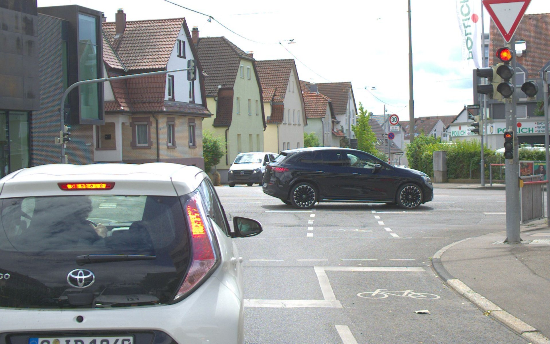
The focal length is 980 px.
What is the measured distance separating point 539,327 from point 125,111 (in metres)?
53.4

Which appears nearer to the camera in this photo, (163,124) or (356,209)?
(356,209)

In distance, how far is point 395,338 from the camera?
8.39 metres

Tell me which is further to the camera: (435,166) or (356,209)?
(435,166)

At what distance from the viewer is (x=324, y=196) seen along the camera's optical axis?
88.4ft

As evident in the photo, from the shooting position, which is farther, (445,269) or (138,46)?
(138,46)

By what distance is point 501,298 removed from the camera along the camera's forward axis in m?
10.2

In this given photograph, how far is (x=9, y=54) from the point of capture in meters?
44.3

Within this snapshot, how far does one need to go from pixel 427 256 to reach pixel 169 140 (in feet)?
157

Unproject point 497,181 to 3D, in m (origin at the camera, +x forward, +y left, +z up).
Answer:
(45.54, -10.39, -0.62)

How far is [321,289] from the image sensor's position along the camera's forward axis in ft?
37.4

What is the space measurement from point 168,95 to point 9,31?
1863 cm

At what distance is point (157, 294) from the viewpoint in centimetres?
487

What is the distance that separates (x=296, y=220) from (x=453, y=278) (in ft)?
36.1

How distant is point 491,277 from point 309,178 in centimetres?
1493

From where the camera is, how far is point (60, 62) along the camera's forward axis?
4979cm

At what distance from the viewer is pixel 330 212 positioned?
85.2 ft

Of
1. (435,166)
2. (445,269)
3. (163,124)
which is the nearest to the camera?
(445,269)

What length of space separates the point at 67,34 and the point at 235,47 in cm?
2914

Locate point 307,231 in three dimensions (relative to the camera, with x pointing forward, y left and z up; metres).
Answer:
(19.96, -0.70, -1.27)

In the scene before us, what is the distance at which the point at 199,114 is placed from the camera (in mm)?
66151

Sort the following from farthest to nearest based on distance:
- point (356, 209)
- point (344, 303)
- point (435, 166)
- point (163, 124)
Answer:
1. point (163, 124)
2. point (435, 166)
3. point (356, 209)
4. point (344, 303)

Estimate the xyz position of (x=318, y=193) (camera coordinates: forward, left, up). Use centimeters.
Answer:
(2703, -124, -68)
